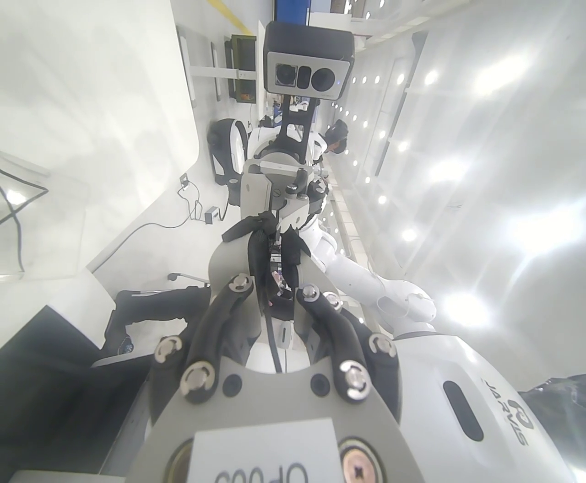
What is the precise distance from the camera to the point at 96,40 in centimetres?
24.0

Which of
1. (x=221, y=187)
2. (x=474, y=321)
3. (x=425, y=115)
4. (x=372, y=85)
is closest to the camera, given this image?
(x=221, y=187)

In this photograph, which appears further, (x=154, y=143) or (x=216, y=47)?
(x=216, y=47)

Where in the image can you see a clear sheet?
(45, 220)

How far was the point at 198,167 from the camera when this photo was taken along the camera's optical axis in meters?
1.967

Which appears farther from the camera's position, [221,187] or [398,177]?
[398,177]

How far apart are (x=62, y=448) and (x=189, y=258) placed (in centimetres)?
155.9

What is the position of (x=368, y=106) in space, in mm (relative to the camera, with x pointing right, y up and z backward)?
(2533, 3898, -5959)

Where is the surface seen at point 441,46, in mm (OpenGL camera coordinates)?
(3252, 3944, -4160)

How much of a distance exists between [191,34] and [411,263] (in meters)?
5.324

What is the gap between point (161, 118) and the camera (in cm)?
37.1

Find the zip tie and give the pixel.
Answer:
[272, 343]

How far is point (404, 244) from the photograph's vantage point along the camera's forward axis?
4.916m

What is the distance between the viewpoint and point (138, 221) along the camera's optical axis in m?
1.244

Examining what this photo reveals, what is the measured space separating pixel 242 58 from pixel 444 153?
410.1 centimetres

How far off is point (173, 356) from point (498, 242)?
4.717m

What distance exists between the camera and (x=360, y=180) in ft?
20.888

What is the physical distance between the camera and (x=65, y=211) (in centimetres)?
22.1

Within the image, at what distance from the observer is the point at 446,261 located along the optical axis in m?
3.994
